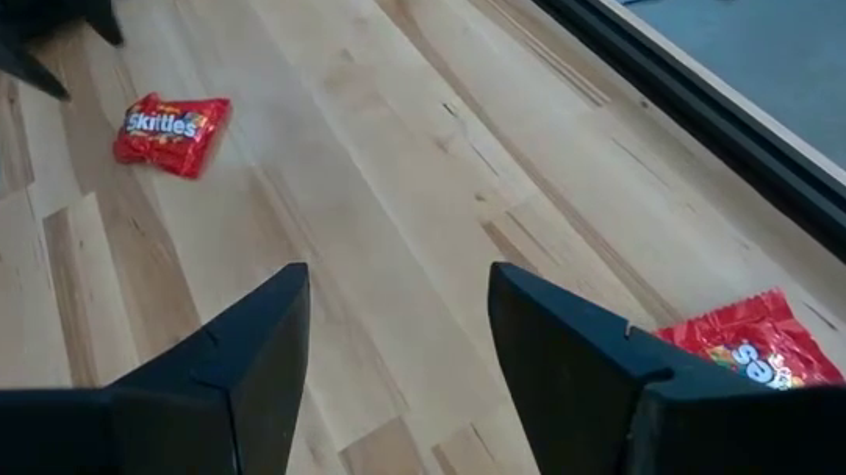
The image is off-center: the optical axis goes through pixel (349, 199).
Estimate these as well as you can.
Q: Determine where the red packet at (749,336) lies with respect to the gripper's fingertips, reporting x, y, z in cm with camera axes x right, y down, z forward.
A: (18.0, 4.9, 13.5)
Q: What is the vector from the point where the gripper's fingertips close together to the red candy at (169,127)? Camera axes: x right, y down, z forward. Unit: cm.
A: (-15.2, -7.1, 26.9)
